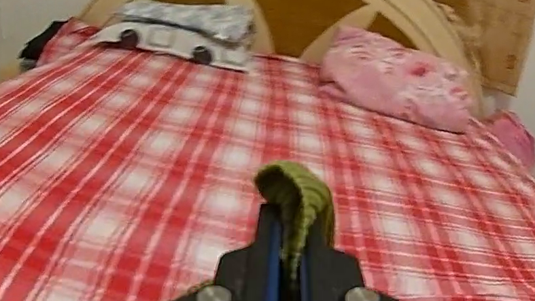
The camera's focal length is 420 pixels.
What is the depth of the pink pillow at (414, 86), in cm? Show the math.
Physical span: about 57.4 cm
Endpoints: (325, 54), (470, 107)
Span in pixels = sqrt((470 - 325)^2 + (107 - 54)^2) = 154 px
Depth = focal length * physical span / span in pixels = 420 * 57.4 / 154 = 156.5 cm
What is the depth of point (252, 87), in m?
1.30
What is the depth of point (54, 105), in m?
0.85
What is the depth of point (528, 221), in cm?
85.5
